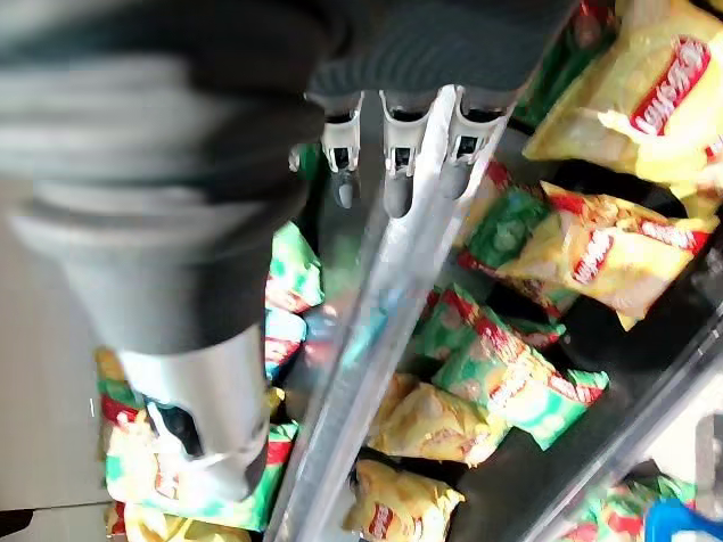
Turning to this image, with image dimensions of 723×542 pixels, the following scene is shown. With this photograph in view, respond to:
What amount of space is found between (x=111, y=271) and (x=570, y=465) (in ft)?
2.029

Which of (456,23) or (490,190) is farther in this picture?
(490,190)

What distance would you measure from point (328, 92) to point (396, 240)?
0.139 meters

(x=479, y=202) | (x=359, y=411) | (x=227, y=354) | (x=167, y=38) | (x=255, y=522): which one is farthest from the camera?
(x=479, y=202)

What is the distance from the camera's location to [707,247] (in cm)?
41.7

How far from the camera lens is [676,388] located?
0.416 meters

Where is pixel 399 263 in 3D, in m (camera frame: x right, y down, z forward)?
(0.023, -0.004, 0.226)

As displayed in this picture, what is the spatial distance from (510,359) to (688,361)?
182 mm

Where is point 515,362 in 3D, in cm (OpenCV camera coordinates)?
(21.0, 12.6, 50.0)

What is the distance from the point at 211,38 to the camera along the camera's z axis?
4.4cm

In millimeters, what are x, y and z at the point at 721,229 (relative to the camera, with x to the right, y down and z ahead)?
(396, -45, 414)

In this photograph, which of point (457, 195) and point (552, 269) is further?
point (552, 269)

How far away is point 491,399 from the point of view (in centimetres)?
52.8

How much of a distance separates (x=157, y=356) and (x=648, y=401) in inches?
21.59

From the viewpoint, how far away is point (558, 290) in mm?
545

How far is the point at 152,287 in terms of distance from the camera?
5.4 centimetres

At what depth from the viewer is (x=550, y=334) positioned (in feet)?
1.836

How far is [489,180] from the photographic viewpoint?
54.9 cm

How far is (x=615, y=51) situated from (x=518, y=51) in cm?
39.8

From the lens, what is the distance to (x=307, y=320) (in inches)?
16.34

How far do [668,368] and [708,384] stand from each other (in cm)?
3.8

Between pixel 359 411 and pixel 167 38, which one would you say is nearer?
pixel 167 38

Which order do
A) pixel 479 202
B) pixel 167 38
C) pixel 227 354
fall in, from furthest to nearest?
1. pixel 479 202
2. pixel 227 354
3. pixel 167 38
